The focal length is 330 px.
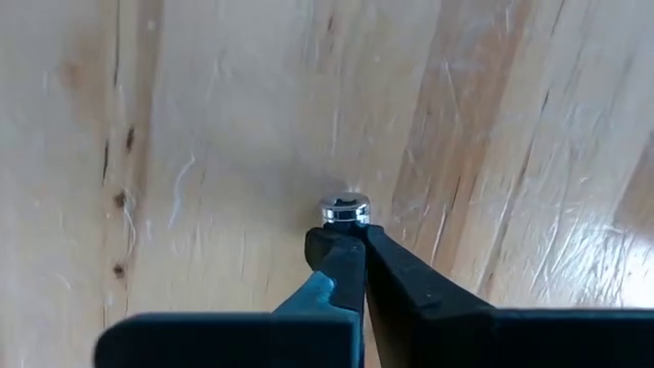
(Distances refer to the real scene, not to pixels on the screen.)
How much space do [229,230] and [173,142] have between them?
0.113 ft

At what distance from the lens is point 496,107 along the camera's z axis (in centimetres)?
11.1

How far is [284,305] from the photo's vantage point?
6.1 cm

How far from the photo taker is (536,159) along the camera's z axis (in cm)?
11.8

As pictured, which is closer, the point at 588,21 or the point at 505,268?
the point at 588,21

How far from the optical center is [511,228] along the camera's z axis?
0.409ft

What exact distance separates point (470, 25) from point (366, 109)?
4.1 centimetres

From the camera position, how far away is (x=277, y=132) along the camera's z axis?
0.353ft

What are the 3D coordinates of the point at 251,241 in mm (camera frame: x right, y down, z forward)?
(-29, 20, 117)

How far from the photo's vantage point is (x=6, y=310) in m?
0.12

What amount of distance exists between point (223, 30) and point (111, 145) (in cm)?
5.1

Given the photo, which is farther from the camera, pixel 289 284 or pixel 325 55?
pixel 289 284

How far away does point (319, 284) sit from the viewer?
0.07 m

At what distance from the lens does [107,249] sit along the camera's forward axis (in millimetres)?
114

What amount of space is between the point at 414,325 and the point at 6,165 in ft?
0.42

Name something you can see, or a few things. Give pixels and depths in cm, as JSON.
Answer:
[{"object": "small silver socket", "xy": [343, 209], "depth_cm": 10.5}]

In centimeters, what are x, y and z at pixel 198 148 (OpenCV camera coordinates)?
(-4.4, -1.2, 10.7)
